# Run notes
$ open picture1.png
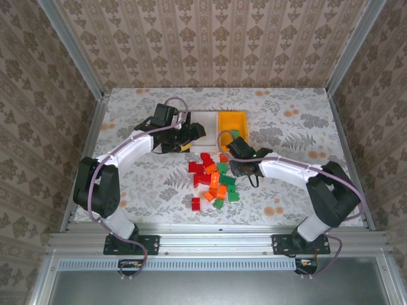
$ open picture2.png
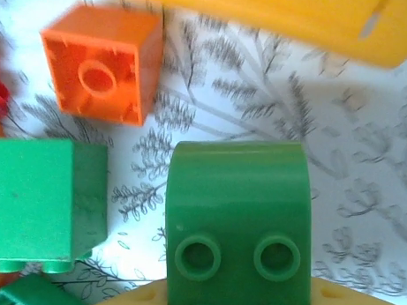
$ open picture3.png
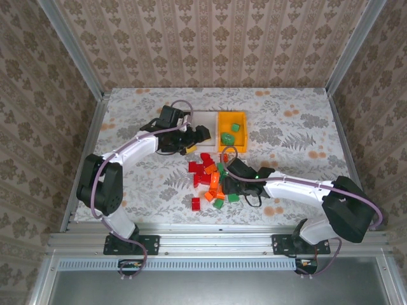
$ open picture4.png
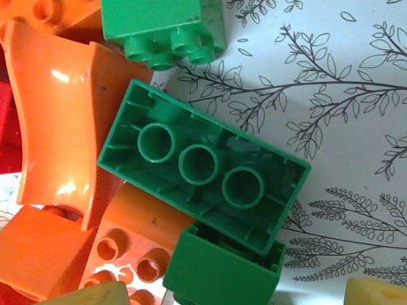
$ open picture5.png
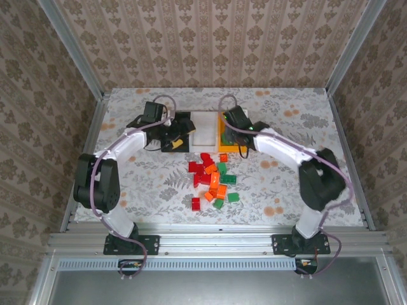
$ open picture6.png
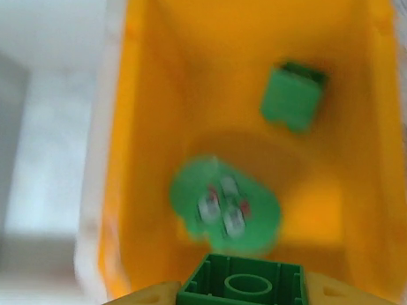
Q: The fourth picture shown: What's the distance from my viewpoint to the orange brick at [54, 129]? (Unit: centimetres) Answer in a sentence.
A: The depth is 12.2 cm.
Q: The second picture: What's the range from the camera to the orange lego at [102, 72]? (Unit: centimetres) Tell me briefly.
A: About 12.6 cm from the camera.
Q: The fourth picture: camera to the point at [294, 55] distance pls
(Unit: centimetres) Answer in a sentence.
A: The camera is 12.2 cm from the point at [294, 55].
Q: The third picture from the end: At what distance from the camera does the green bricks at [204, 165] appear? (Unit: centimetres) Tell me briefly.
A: Depth: 12.1 cm.
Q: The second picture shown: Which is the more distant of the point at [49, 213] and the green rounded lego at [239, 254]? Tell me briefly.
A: the point at [49, 213]
